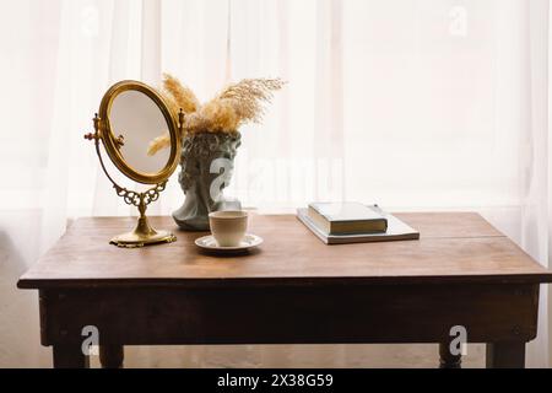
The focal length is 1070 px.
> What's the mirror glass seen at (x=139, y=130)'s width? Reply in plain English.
To grasp the mirror glass seen at (x=139, y=130), the gripper must open about 0.12 m.
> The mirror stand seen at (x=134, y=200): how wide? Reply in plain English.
Edge to edge, the mirror stand seen at (x=134, y=200) spans 0.18 m.
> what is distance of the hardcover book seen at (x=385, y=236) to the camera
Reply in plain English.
The range from the camera to the hardcover book seen at (x=385, y=236) is 2.38 m.
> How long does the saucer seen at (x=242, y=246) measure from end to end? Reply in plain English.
Measured along its longest side, the saucer seen at (x=242, y=246) is about 0.14 m.
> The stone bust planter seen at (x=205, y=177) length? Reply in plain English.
The span of the stone bust planter seen at (x=205, y=177) along its longest direction is 0.23 m.
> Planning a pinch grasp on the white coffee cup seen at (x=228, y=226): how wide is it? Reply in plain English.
The white coffee cup seen at (x=228, y=226) measures 0.08 m across.
